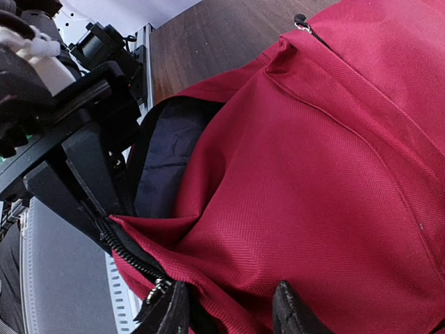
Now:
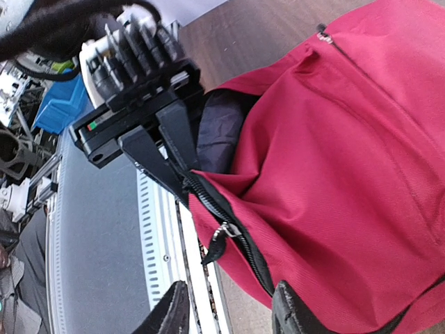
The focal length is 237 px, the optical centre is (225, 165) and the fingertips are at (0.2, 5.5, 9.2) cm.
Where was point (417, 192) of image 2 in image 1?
[426, 223]
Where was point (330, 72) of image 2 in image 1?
[311, 69]
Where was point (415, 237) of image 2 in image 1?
[420, 278]
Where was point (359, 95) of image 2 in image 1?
[348, 98]
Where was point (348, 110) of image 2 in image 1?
[333, 119]
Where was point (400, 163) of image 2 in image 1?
[404, 186]
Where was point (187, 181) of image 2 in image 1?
[104, 233]
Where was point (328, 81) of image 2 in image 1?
[308, 82]
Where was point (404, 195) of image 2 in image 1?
[408, 228]
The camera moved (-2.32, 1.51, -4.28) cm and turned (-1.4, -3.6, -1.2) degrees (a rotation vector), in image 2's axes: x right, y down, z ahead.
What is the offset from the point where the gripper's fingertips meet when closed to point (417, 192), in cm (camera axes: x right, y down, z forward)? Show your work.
Same point in image 1: (426, 223)
Lens distortion: too large to triangulate
Depth ≈ 13.8 cm
Right of the camera ≈ 14.6 cm
Down from the camera ≈ 2.1 cm
Offset = (right, down, depth) - fingertips = (14.6, 2.1, 13.8) - (0.2, 5.5, 9.2) = (14.4, -3.4, 4.6) cm
If I closed now, would that point be between the fingertips? no
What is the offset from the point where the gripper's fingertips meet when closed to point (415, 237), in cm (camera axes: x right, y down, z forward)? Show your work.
Same point in image 1: (420, 278)
Lens distortion: too large to triangulate
Depth ≈ 13.1 cm
Right of the camera ≈ 14.2 cm
Down from the camera ≈ 5.4 cm
Offset = (right, down, depth) - fingertips = (14.2, 5.4, 13.1) - (0.2, 5.5, 9.2) = (14.0, -0.1, 3.9) cm
If I closed now, would that point be between the fingertips? no
